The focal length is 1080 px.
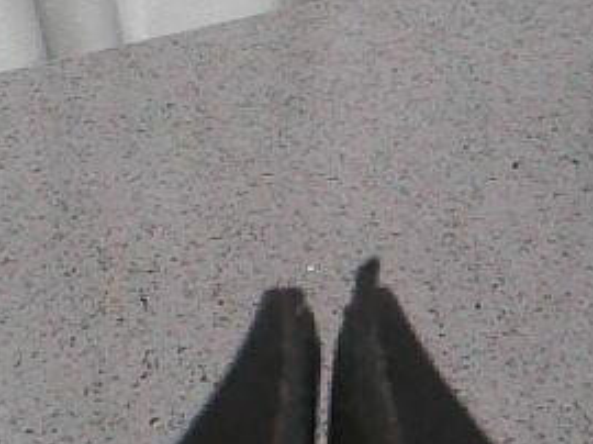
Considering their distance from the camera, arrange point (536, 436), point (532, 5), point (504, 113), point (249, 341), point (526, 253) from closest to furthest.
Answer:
point (249, 341) → point (536, 436) → point (526, 253) → point (504, 113) → point (532, 5)

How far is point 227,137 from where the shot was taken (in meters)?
0.500

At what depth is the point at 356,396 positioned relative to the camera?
9.3cm

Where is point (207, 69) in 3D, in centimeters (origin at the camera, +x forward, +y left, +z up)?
(54.7, 4.5, 7.7)

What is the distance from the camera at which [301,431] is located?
87 millimetres

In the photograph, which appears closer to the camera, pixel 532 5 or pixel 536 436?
pixel 536 436

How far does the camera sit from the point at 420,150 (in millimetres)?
487

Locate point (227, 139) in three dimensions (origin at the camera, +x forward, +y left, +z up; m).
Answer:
(0.500, 0.032, 0.038)

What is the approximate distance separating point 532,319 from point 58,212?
200 mm

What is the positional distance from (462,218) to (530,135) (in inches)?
2.66

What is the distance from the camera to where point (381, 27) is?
572 millimetres

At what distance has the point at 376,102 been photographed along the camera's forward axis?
1.700ft

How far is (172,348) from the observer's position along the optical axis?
0.403 metres

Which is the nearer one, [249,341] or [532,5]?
[249,341]

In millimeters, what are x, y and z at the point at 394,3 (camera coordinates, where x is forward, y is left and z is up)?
(589, -54, 120)

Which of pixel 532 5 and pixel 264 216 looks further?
pixel 532 5

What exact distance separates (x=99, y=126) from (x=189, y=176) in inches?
2.39

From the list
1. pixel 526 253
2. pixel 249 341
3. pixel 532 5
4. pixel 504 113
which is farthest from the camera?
pixel 532 5

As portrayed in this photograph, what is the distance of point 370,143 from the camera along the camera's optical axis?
1.616 feet

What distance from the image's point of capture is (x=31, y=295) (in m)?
0.427

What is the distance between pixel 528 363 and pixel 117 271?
161mm

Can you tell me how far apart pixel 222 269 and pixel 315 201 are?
5.5 centimetres

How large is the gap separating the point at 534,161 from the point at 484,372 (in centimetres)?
12.5
